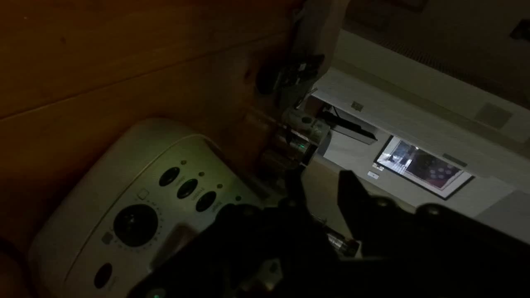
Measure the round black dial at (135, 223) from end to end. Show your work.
True span ~ 2.6 cm
Endpoints: (122, 210), (151, 238)
Span in pixels = sqrt((151 - 122)**2 + (238 - 210)**2) = 40 px
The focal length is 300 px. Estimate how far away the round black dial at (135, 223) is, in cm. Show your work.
Depth = focal length * true span / span in pixels = 300 * 2.6 / 40 = 19.5 cm
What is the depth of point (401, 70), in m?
1.627
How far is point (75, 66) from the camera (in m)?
0.174
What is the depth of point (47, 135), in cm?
18.1
